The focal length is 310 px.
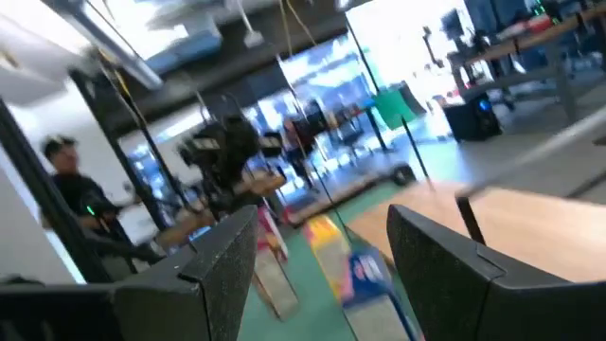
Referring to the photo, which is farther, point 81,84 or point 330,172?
point 330,172

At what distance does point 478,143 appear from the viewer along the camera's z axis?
3.234 meters

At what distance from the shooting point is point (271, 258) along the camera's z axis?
0.466 meters

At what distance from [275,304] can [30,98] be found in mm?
3760

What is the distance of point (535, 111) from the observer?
124.85 inches

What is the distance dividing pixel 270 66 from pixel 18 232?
3465mm

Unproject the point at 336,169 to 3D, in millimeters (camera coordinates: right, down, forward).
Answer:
(506, 4, 4577)

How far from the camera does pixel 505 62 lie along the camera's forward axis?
3.295 m

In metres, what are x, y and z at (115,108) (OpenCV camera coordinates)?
(-2.130, -0.689, 3.492)

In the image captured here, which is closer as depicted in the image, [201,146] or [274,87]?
[201,146]

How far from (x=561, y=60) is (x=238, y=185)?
3.267 meters

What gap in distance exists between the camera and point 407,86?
4445 mm

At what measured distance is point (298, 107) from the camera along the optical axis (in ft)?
14.565

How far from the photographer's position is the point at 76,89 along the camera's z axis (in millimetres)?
3202

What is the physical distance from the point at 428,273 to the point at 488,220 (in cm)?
39.3

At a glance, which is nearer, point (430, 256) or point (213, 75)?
point (430, 256)

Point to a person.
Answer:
[70, 189]

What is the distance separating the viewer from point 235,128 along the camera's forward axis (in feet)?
1.872
